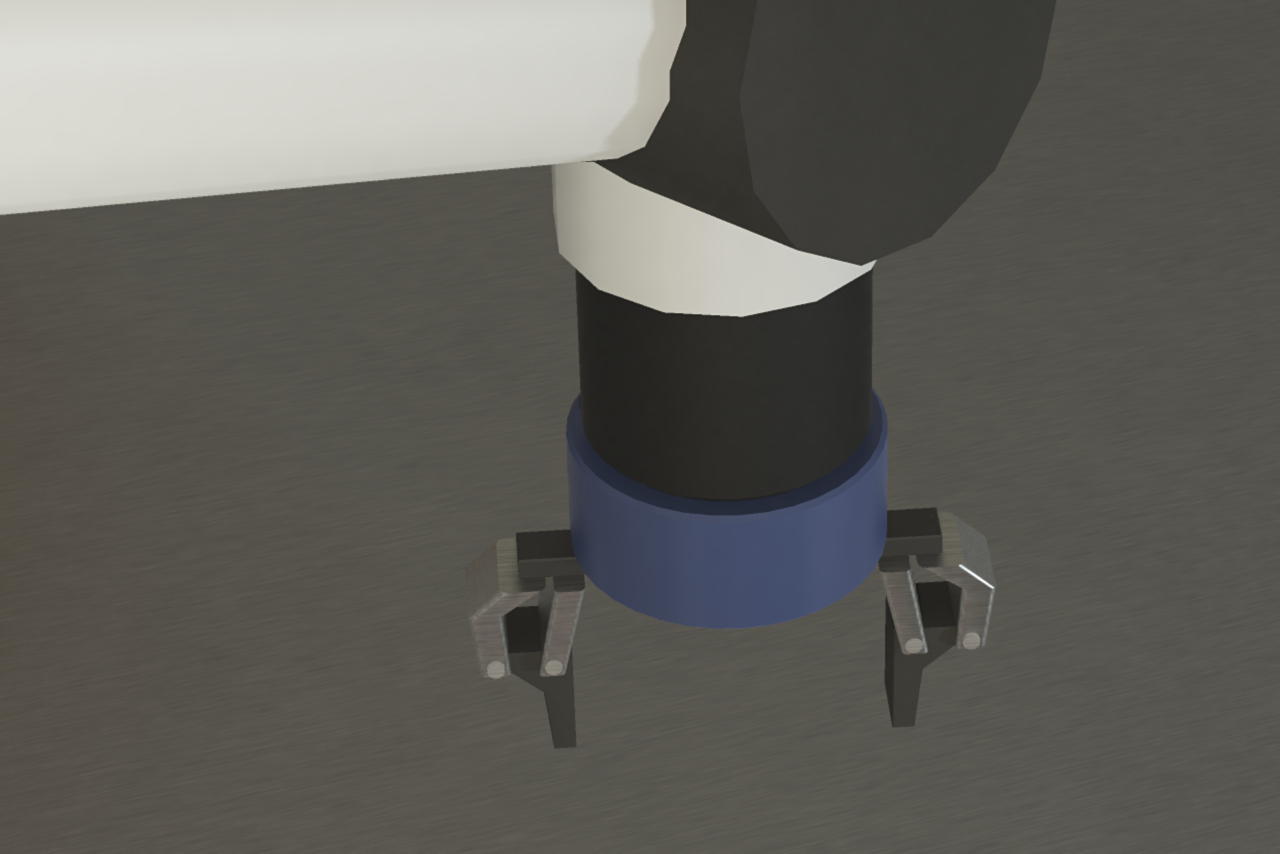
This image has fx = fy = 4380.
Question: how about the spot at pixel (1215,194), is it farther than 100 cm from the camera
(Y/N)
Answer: Y

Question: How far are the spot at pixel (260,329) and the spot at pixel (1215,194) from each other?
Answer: roughly 55.4 cm

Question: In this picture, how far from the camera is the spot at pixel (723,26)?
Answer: 95.8 cm from the camera.

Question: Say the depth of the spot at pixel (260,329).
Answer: It's 224.5 cm away.

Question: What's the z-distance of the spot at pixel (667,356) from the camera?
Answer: Depth: 105.3 cm.

